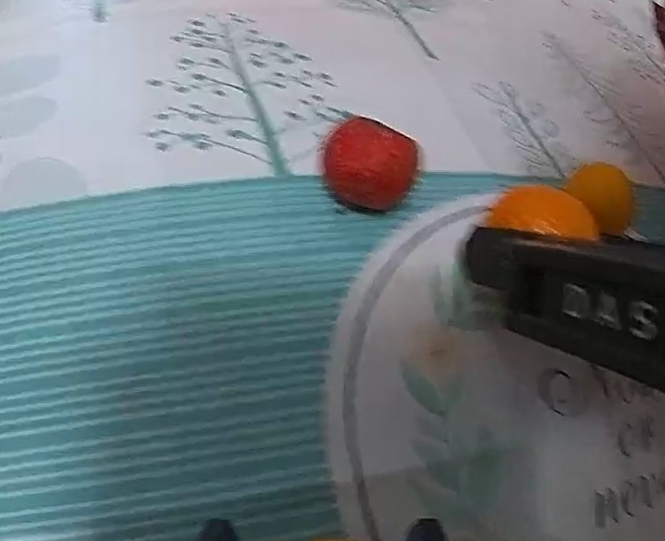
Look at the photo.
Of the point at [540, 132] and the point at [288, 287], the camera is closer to the point at [288, 287].
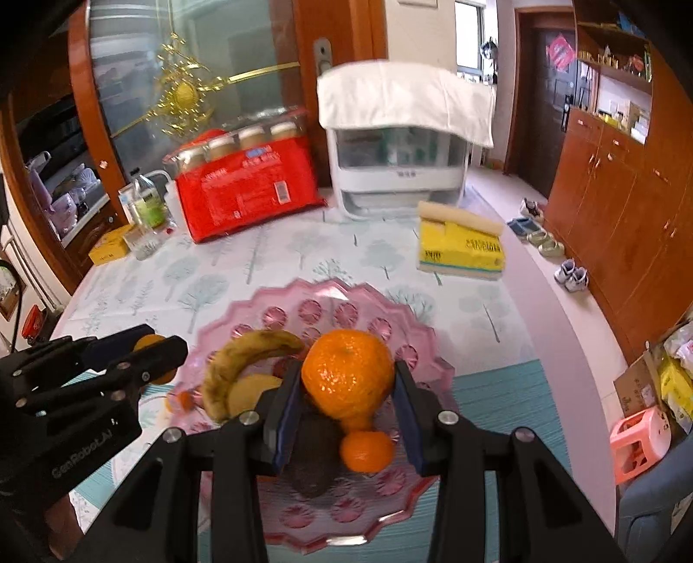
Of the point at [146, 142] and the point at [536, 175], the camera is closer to the point at [146, 142].
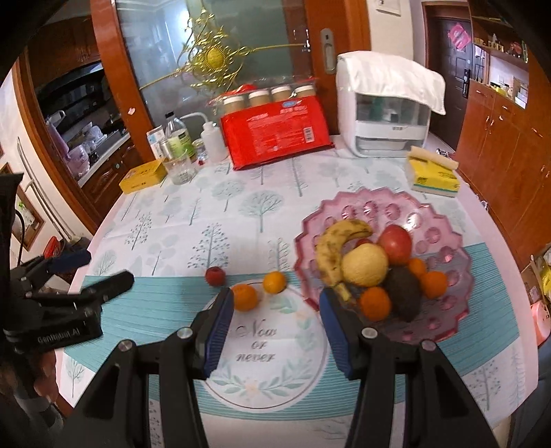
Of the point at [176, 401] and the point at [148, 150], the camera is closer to the point at [176, 401].
